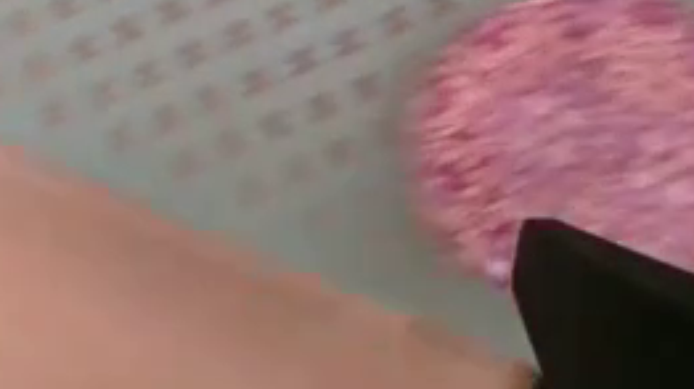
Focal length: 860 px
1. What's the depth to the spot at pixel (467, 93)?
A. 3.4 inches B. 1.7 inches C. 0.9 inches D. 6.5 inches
D
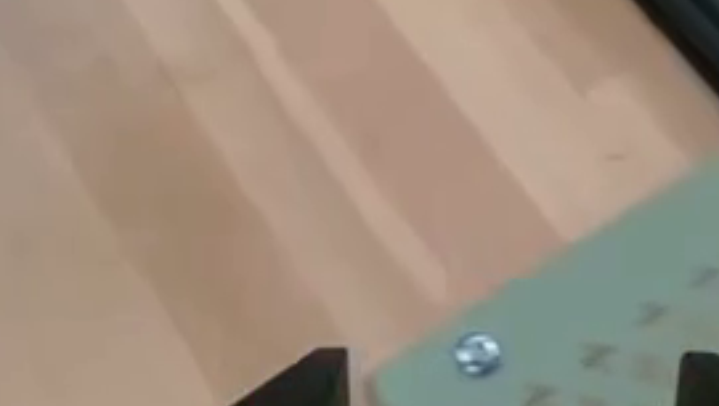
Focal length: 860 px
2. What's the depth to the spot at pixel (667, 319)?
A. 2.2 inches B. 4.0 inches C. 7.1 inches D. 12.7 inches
C
